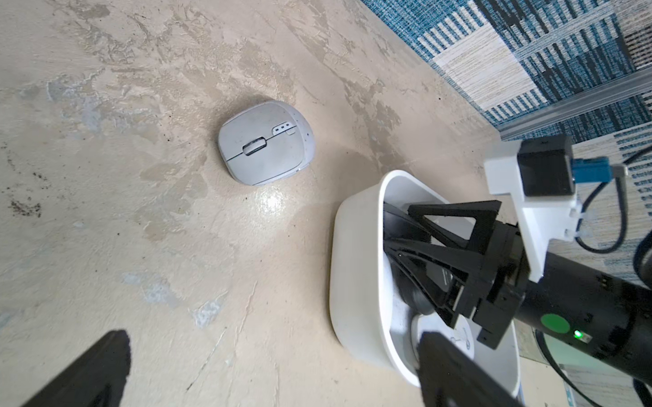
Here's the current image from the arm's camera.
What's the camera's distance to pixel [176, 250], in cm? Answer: 19 centimetres.
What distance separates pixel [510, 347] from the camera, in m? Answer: 0.38 metres.
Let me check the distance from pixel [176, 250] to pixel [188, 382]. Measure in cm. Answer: 7 centimetres.
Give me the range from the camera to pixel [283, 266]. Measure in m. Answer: 0.25 metres.
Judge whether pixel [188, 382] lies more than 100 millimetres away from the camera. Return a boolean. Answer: True
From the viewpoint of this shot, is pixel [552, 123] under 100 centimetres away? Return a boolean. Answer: True
